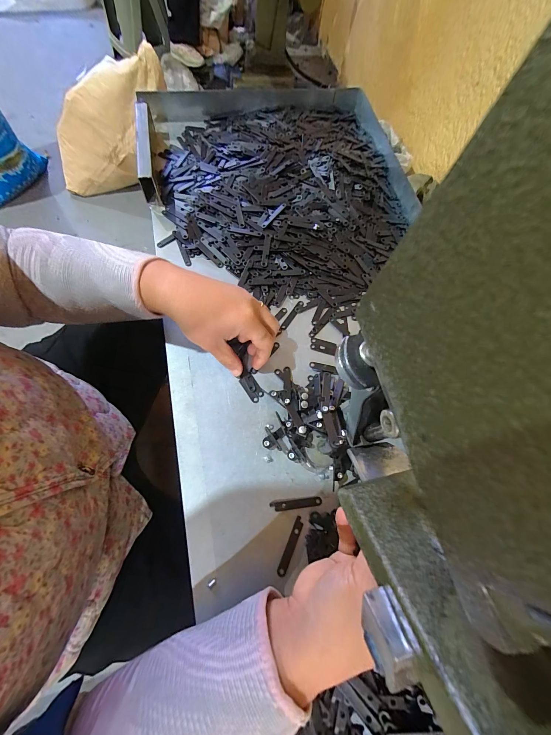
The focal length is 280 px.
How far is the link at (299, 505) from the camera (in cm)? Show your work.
Edges: (270, 507), (322, 501)
Real size ~ 5.4 cm
Apparent size = sqrt((322 - 270)**2 + (507 - 501)**2) = 52 px
Depth = focal length * real size / apparent size = 280 * 5.4 / 52 = 29.1 cm
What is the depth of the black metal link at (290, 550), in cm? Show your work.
Edges: (301, 517), (279, 577)
Real size ~ 6.3 cm
Apparent size = sqrt((301 - 279)**2 + (577 - 517)**2) = 64 px
Depth = focal length * real size / apparent size = 280 * 6.3 / 64 = 27.6 cm
